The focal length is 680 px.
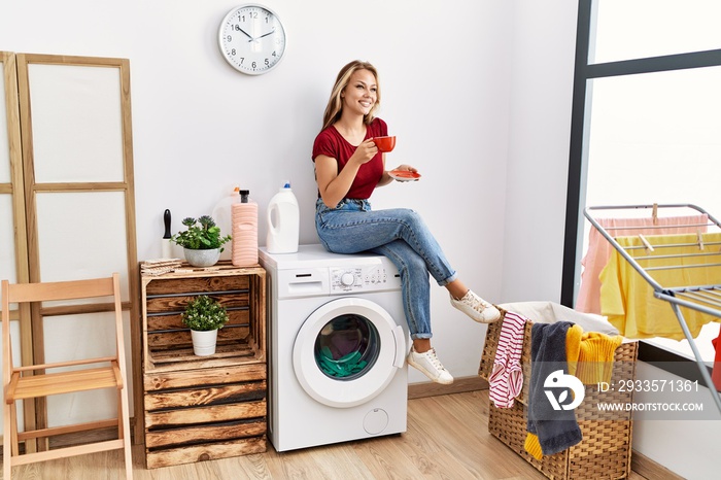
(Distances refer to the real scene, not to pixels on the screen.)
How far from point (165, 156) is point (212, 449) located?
1.28 meters

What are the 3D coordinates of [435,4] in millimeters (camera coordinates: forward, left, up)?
(3391, -371, 1170)

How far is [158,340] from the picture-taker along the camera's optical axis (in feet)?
9.98

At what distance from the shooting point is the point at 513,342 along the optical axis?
111 inches

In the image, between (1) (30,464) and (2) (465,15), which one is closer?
(1) (30,464)

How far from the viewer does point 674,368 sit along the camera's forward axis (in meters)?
2.61

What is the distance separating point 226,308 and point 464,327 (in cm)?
130

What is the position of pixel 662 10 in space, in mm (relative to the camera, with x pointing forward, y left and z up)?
(2727, -1208, 916)

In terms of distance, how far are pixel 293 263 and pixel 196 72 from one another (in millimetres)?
969

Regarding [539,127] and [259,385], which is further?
[539,127]

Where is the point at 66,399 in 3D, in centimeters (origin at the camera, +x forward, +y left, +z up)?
(291, 125, -68)

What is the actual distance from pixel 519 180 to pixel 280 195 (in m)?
1.32

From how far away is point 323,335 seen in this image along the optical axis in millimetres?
2947

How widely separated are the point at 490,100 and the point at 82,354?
233cm

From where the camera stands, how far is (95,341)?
2920 millimetres

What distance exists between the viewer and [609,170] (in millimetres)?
3061

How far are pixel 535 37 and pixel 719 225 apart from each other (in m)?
1.58

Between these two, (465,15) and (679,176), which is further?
(465,15)

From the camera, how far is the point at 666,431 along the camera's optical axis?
8.73 feet

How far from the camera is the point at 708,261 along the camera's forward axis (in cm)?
237

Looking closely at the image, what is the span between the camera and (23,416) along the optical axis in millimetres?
2842
